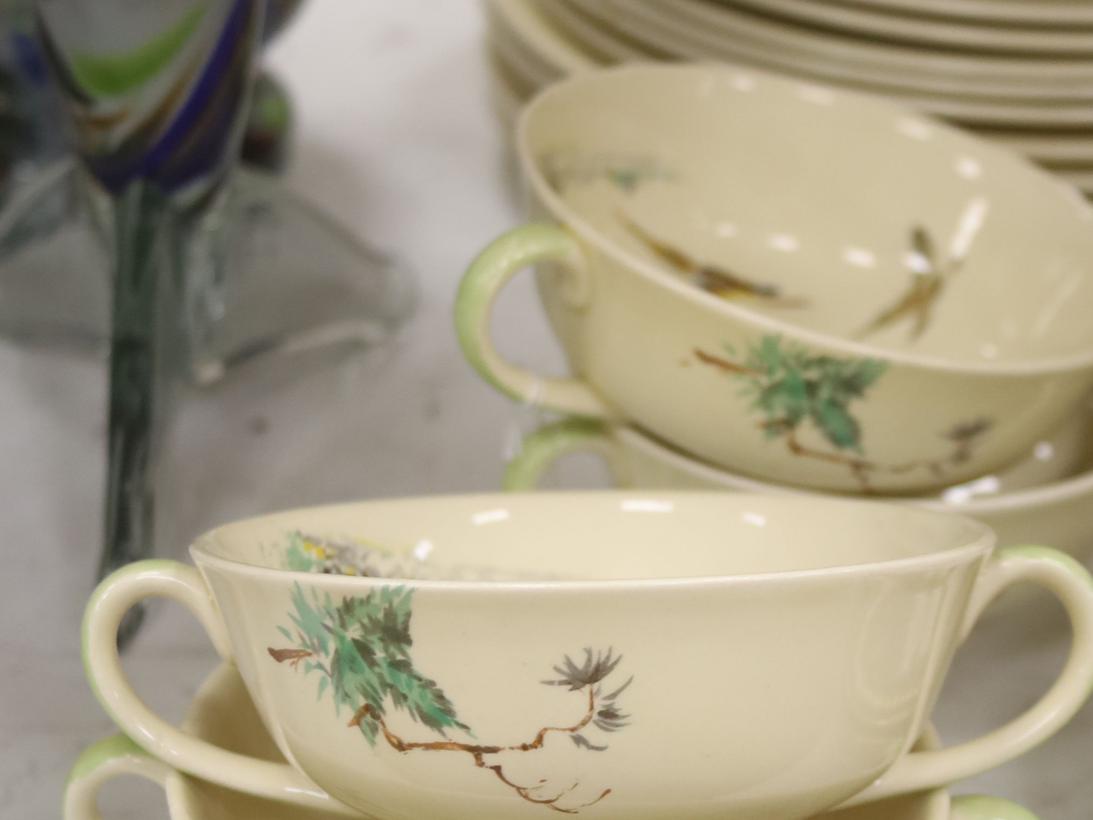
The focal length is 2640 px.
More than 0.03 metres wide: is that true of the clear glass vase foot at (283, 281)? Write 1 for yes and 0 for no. 1
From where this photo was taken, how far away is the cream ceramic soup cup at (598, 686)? 36.8 centimetres
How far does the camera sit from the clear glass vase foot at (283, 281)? 63.8 centimetres
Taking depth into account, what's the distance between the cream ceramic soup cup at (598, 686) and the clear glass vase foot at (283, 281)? 29.2 centimetres
